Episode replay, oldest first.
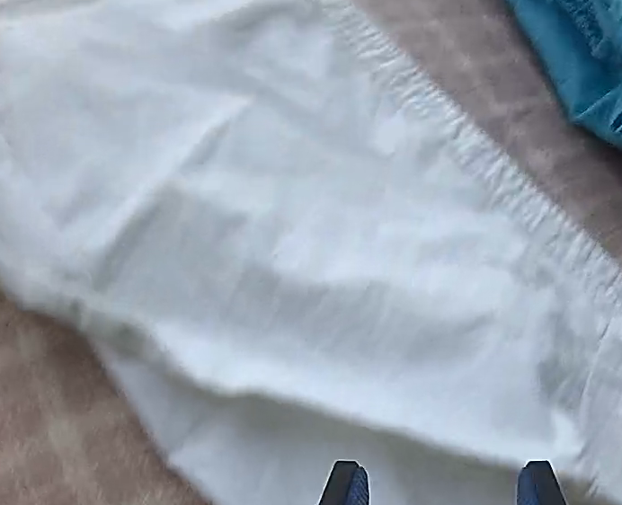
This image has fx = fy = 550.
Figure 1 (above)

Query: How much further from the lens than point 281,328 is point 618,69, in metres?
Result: 0.066 m
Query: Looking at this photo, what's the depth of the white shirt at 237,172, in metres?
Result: 0.257 m
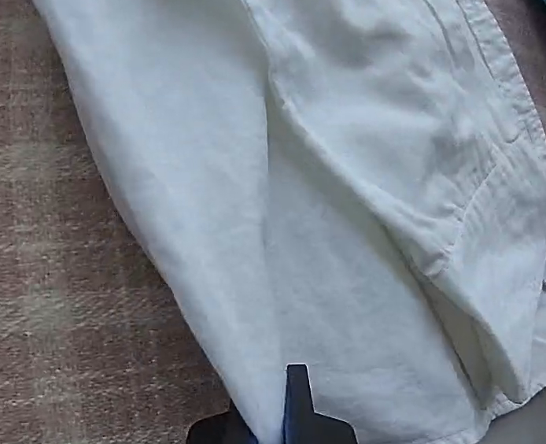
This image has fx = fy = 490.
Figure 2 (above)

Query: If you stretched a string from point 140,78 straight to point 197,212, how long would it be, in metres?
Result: 0.039 m
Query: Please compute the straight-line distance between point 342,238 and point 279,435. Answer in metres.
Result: 0.066 m
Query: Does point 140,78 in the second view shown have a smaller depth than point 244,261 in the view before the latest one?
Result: yes
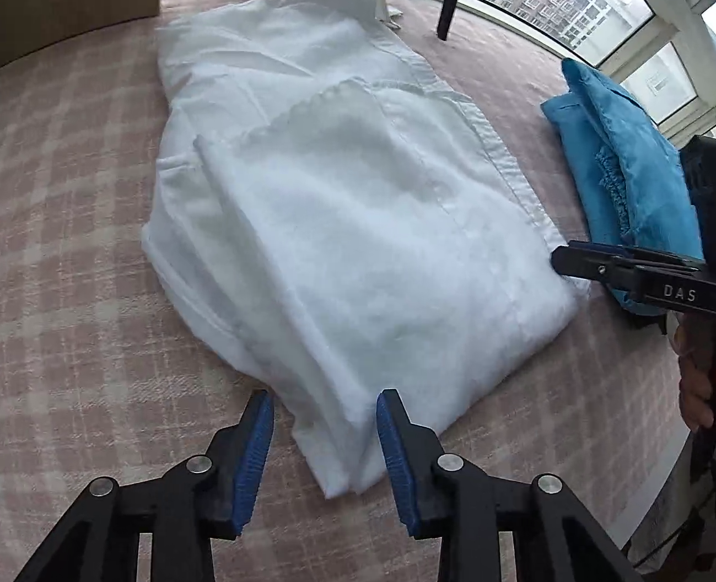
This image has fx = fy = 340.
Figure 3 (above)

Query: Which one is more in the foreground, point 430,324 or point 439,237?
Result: point 430,324
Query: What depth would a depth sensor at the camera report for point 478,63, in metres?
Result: 0.315 m
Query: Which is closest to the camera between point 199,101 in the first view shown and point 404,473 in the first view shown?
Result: point 404,473 in the first view shown
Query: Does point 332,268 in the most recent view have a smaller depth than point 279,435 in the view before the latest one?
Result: no
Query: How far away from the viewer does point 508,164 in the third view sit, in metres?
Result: 0.232 m
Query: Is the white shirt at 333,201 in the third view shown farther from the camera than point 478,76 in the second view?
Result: no
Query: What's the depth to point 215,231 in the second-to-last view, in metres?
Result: 0.114 m
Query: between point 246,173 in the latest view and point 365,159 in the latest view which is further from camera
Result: point 365,159 in the latest view
